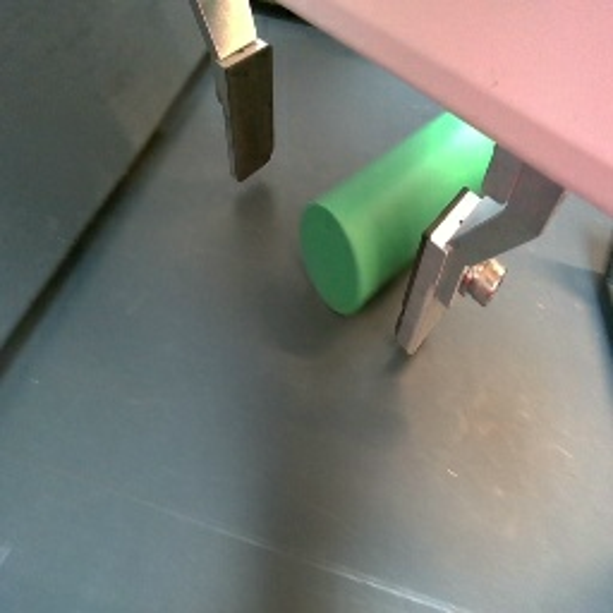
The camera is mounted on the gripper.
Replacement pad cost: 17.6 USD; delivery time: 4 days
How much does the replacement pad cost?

17.6 USD

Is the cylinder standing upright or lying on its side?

Lying on its side

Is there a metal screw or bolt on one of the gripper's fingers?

Yes, a bolt sticks out from the finger on the right.

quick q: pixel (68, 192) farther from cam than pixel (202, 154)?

Nope.

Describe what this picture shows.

A robot gripper with two metal fingers is poised over a green cylinder on a dark grey surface, with a pink panel across the upper right.

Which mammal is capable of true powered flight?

The bat is the only mammal capable of true powered flight.

